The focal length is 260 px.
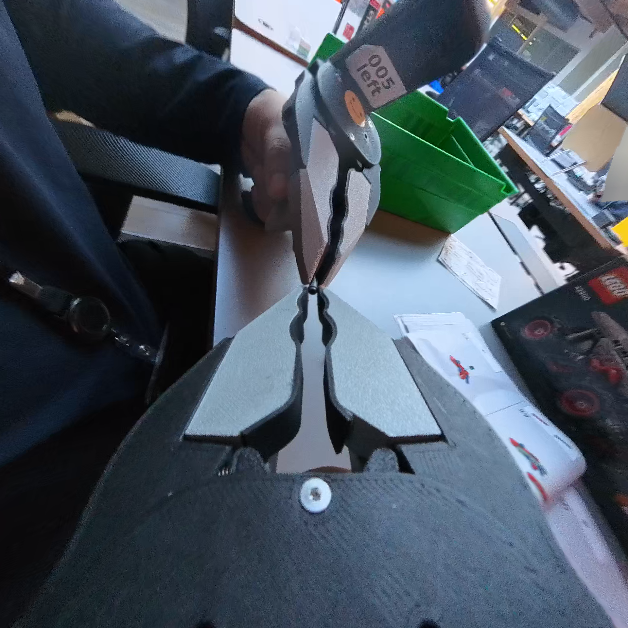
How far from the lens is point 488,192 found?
1.234 feet

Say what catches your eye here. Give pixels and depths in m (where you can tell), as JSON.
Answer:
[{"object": "loose sheet", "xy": [470, 275], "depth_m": 0.412}, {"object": "green bin", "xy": [425, 176], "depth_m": 0.343}, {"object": "black set box", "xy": [577, 357], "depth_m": 0.285}, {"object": "small black pin", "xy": [312, 288]}]

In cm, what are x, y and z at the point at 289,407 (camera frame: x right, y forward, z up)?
(-0.7, 7.1, -2.5)

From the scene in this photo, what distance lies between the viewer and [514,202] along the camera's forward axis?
10.209ft

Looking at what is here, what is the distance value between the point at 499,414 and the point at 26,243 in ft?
1.260

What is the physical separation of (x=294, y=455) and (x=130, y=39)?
1.145 feet

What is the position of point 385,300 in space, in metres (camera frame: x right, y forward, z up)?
(0.079, 0.291, 0.015)

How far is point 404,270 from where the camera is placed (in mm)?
340

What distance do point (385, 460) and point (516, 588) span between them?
0.026m

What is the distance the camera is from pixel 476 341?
0.320 meters

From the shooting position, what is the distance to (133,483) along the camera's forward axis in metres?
0.055

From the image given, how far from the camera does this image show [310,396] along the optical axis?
196mm

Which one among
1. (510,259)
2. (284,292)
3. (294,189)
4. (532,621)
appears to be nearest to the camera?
(532,621)

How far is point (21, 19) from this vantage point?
19.8cm

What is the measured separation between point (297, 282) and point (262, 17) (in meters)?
0.710

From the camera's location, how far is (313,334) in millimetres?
226

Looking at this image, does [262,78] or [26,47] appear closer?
[26,47]

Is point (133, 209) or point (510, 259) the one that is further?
point (133, 209)
